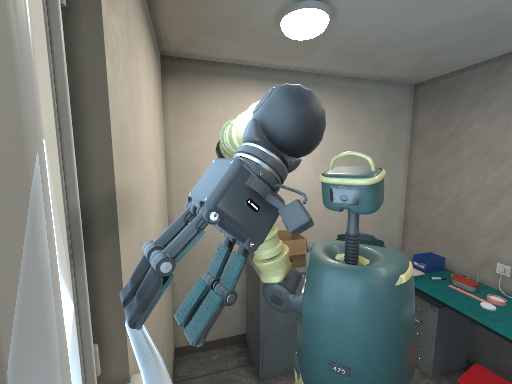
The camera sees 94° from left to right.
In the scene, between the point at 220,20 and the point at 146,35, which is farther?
the point at 220,20

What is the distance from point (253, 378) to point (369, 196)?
2.055 metres

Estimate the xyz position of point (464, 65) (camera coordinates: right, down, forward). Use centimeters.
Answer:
(179.6, -109.0, 204.6)

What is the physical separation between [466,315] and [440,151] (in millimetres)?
1468

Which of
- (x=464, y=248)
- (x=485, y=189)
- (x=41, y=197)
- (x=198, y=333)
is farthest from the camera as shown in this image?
(x=464, y=248)

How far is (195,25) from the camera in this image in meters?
1.446

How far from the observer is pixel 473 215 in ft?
6.780

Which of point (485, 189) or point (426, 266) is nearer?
point (485, 189)

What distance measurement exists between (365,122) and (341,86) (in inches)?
17.58

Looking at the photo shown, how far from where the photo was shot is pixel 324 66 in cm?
206.9

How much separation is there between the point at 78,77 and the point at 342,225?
2.457m

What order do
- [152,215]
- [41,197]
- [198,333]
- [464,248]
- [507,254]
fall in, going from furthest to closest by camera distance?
[464,248], [507,254], [152,215], [198,333], [41,197]

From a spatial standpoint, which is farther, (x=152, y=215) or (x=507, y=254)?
(x=507, y=254)

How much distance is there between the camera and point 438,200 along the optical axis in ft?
7.712

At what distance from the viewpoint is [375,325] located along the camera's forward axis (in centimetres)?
62.5

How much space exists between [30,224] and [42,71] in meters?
0.058

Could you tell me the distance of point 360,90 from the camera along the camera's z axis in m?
2.377

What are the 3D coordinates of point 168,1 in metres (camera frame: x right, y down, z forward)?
(-0.453, -0.985, 1.229)

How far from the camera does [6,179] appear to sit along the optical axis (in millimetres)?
73

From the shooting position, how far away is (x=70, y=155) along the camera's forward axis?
0.462 meters

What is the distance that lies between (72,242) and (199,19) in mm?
1431

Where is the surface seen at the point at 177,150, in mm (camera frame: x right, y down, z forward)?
(-650, -344, 1968)

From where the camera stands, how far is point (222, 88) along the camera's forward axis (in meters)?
2.007
